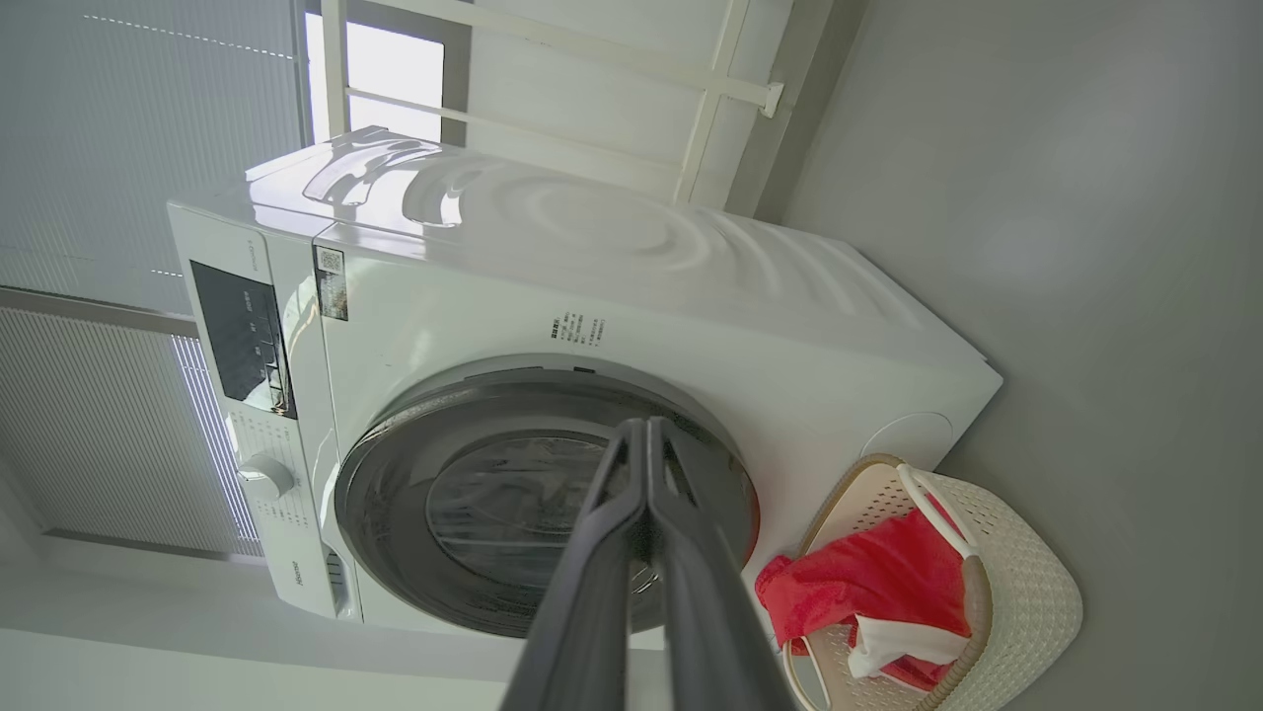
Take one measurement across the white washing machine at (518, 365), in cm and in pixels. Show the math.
Actual size ≈ 88.2 cm
Edges: (231, 430), (891, 282)
Size in pixels = √((891 - 231)² + (430 - 282)²) = 676 px
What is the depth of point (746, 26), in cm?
116.5
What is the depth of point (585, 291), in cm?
45.2
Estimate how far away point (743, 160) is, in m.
1.330
